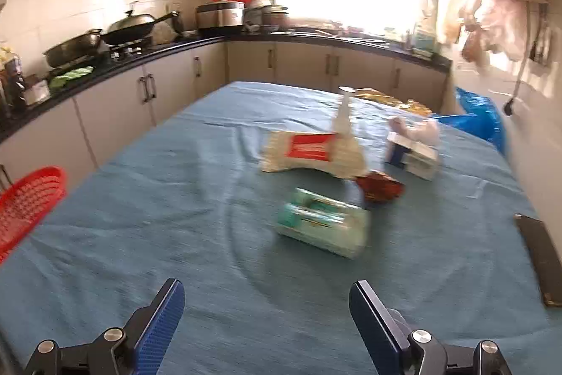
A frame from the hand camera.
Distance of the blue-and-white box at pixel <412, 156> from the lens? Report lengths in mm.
310 millimetres
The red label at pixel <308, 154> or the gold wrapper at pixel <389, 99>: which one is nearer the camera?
the red label
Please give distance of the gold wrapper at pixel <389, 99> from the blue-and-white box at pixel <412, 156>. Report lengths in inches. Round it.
28 inches
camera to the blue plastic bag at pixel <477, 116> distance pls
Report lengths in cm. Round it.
59 centimetres
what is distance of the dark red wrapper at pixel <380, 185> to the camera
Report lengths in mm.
254 millimetres
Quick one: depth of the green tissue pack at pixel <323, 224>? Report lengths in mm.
220 millimetres
